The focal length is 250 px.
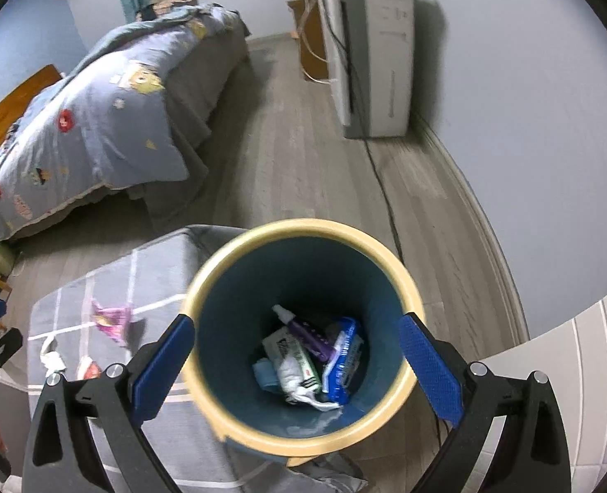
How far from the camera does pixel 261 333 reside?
42.3cm

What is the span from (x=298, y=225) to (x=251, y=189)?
1.600 ft

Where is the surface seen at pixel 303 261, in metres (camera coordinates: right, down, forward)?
(0.000, 0.021, 0.342)

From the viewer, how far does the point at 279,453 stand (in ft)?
0.555

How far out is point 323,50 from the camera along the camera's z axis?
1.025m

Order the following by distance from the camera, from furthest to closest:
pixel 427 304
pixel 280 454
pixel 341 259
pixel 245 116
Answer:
pixel 245 116 → pixel 427 304 → pixel 341 259 → pixel 280 454

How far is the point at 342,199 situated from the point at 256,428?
0.581 m

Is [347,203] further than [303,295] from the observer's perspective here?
Yes

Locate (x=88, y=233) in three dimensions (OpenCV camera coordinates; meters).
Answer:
(-0.893, -0.055, 0.774)

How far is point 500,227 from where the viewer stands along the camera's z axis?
0.436 m

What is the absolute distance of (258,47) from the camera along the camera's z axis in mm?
2011

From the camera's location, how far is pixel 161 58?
1.570 feet

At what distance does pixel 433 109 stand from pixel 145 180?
34.11 inches

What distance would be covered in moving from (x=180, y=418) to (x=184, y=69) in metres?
0.964

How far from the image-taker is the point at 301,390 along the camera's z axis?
0.346 m

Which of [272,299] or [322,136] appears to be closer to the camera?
[272,299]

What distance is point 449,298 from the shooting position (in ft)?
1.587
